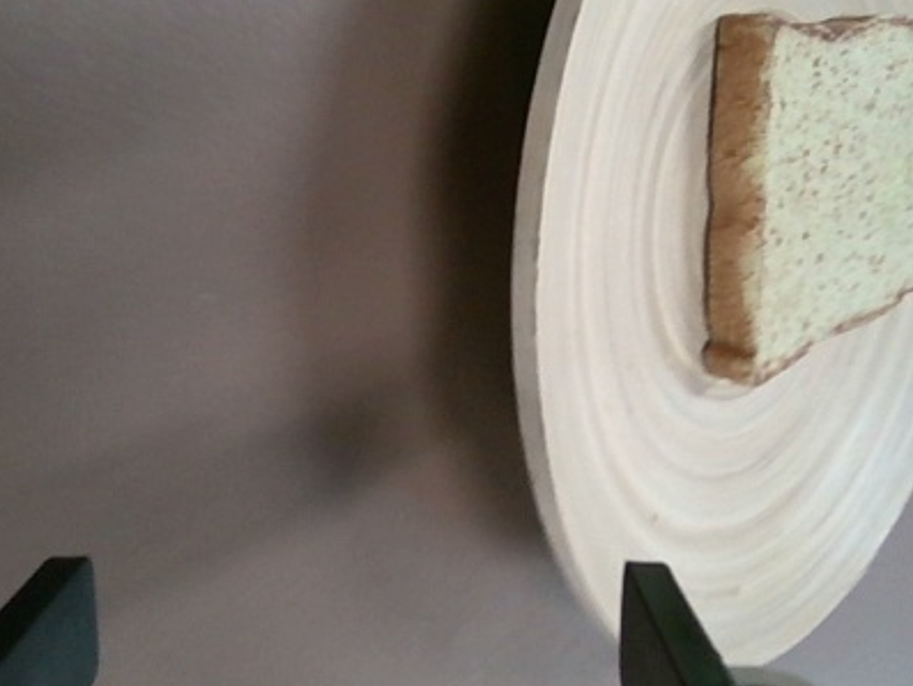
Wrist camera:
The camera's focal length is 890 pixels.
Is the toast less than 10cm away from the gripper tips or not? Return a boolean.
false

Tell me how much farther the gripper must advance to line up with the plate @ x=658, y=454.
11.1cm

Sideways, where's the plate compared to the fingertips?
right 8.5cm

